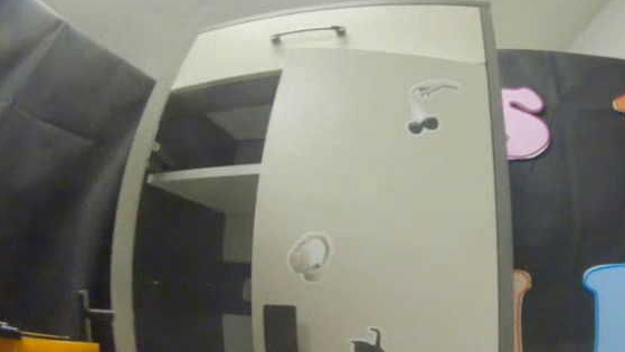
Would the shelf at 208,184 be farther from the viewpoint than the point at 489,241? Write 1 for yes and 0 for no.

1

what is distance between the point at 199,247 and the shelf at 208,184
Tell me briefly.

Approximately 0.164 m.

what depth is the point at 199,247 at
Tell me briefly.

The point at 199,247 sits about 0.606 m away.

